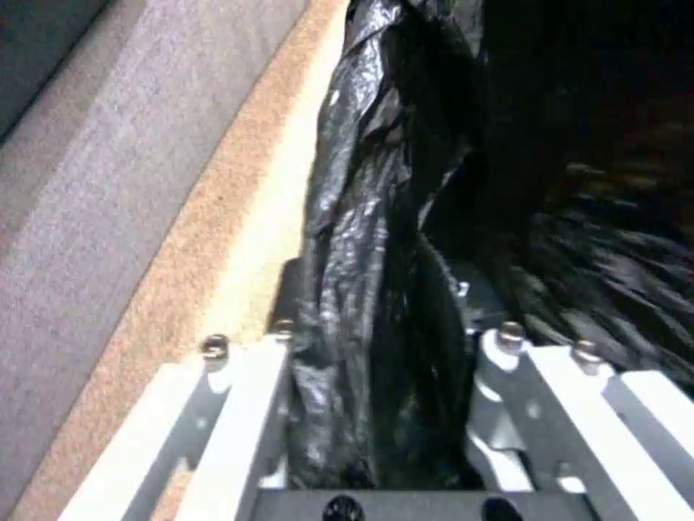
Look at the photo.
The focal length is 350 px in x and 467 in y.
> Quick one: the surface at (56, 188) nearer the lens than the surface at (202, 329)?
yes
> Which one is farther, camera-wise: the surface at (254, 145) or the surface at (63, 290)?
surface at (254, 145)
> Of the surface at (158, 71) and the surface at (30, 95), which one is farther from the camera?
surface at (158, 71)
> Tell me how far into the scene the surface at (61, 408) sits, measured from the camera. I need it in cm.
32.4
> Estimate how far the surface at (254, 145) lies from the surface at (30, 95) in the physical scene. I need it in cm.
24.0
